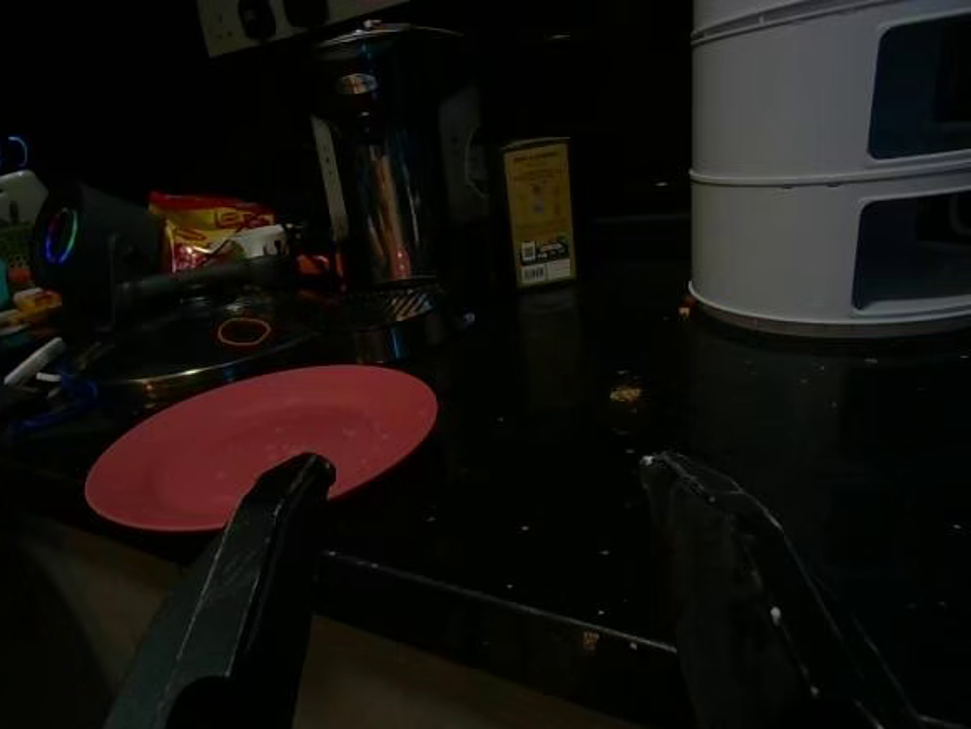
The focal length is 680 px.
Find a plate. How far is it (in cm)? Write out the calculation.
Pixel: (177, 472)
Opposite edges: (85, 494), (435, 399)
Size in pixels = sqrt((435 - 85)^2 + (494 - 399)^2) = 363 px
Actual size: about 20.7 cm
Depth = focal length * actual size / size in pixels = 680 * 20.7 / 363 = 38.8 cm
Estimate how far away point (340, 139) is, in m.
0.595
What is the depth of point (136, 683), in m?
0.065
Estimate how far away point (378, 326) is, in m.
0.567
